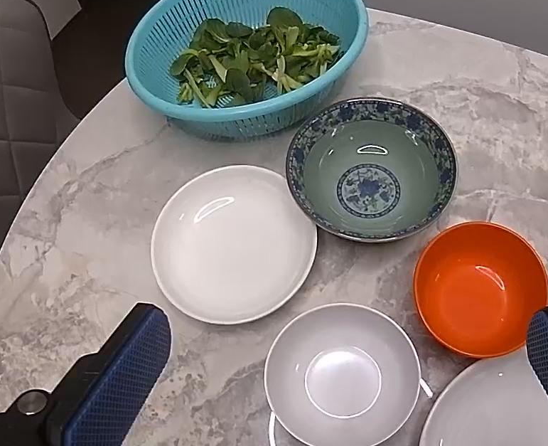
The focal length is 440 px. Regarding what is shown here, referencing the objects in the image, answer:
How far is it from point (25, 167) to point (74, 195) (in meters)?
0.296

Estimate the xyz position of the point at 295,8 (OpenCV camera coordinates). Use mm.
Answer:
(19, -261, 495)

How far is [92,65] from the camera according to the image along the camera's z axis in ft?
5.452

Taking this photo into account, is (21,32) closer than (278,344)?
No

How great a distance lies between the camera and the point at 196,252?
16.64 inches

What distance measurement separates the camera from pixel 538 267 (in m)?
0.320

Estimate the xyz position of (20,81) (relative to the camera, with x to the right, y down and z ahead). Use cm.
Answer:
(-43.6, -22.1, 62.6)

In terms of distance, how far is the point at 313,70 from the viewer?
45.8 centimetres

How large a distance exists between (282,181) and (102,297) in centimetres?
21.7

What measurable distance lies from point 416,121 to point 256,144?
171 mm

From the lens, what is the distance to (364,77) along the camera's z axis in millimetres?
484

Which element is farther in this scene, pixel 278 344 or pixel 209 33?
pixel 209 33

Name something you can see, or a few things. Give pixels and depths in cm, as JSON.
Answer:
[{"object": "small white plate", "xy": [234, 243], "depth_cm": 42.1}, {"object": "round marble table", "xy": [504, 99], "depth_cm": 44.2}, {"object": "blue-patterned bowl", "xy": [372, 168], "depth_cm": 41.7}, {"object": "orange bowl", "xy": [480, 288], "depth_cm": 34.8}, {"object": "small white bowl", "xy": [342, 377], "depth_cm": 35.0}]

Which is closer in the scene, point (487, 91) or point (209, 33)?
point (487, 91)

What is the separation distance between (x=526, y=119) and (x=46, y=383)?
0.590 meters

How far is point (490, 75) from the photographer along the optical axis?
46.0 centimetres

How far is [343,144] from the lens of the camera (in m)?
0.419

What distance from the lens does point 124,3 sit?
1830 millimetres
